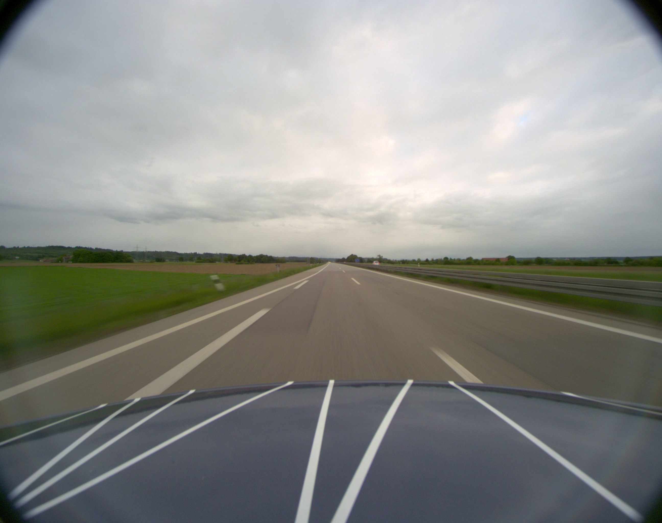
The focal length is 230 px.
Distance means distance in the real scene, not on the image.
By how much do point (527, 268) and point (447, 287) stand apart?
75.2 feet

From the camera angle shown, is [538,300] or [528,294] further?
[528,294]

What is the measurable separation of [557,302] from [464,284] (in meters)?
6.04

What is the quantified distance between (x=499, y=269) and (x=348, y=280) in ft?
84.7

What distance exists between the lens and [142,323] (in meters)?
6.75

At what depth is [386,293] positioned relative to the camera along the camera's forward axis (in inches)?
458

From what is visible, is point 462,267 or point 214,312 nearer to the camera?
point 214,312

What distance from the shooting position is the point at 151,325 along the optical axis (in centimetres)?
674

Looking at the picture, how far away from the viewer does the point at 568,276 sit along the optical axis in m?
22.6

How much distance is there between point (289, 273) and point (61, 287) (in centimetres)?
2389

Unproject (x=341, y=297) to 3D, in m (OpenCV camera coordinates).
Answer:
(0.40, 1.54, 10.75)

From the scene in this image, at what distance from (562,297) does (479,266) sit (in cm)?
3696

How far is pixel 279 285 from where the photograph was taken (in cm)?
1684

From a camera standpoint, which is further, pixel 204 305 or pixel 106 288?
pixel 106 288

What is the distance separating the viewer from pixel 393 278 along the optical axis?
20.5m

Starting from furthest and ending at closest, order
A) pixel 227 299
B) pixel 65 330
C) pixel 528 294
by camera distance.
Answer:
pixel 227 299 → pixel 528 294 → pixel 65 330

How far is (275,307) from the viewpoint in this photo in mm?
8656

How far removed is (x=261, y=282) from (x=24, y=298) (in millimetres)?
18989

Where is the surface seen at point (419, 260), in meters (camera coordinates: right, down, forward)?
(22.89, -0.85, 60.90)

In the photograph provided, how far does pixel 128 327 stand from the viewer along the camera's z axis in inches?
245

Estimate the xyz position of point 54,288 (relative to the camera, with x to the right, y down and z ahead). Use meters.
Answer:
(-28.89, 2.52, 24.19)

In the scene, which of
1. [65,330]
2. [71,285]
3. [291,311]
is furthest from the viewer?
[71,285]

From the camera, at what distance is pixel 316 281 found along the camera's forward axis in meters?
20.1
